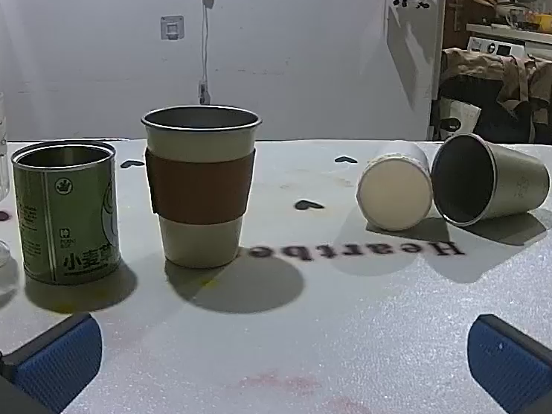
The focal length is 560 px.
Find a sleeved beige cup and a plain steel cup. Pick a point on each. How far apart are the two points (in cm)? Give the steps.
Sleeved beige cup: at (196, 147), depth ≈ 35.9 cm
Plain steel cup: at (465, 171), depth ≈ 50.9 cm
Offset across the image ≈ 22.8 cm
Depth offset = 50.9 − 35.9 = 15.0 cm
Distance = √(offset across the image² + depth offset²) = √(22.8² + 15.0²) = 27.3 cm
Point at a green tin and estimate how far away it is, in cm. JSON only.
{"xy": [64, 181], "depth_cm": 33.6}
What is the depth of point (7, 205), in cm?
48.4
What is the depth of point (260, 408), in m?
0.256
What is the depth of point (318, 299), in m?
0.360
